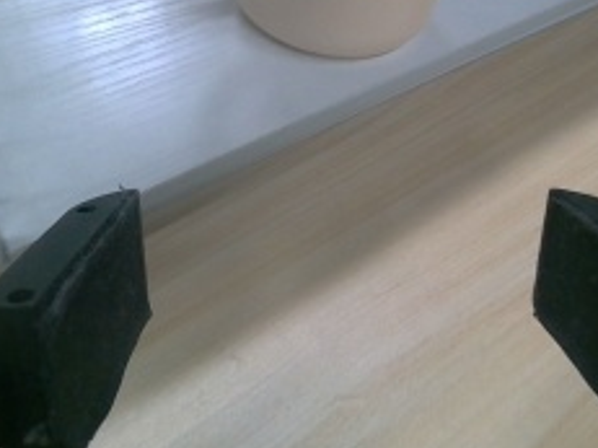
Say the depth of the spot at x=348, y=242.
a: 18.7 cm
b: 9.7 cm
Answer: a
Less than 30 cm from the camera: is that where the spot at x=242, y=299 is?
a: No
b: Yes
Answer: b
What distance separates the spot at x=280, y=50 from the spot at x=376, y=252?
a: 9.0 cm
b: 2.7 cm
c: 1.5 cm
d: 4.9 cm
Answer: a
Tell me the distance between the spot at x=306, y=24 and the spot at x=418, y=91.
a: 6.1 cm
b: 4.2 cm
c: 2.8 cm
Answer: a
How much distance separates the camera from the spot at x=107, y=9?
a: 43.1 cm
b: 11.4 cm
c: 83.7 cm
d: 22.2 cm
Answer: d
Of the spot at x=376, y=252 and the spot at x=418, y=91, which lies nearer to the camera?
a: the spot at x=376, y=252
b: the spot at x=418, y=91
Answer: a
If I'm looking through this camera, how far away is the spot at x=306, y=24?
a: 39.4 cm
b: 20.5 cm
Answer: b
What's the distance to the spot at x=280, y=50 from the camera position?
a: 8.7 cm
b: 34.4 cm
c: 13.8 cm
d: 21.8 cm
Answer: d
